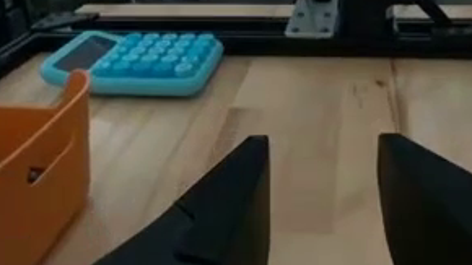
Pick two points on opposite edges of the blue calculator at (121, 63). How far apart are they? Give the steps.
Real span: about 16.1 cm
Endpoints: (44, 61), (217, 66)
Apparent span = sqrt((217 - 44)^2 + (66 - 61)^2) = 173 px
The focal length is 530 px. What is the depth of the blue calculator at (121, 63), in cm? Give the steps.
Distance from the camera = focal length * real span / apparent span = 530 * 16.1 / 173 = 49.3 cm
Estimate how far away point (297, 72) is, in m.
0.51
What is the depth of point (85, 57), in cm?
50.9
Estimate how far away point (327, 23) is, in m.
0.57
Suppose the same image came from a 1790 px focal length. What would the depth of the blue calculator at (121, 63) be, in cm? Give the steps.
Distance from the camera = focal length * real span / apparent span = 1790 * 16.1 / 173 = 166.6 cm
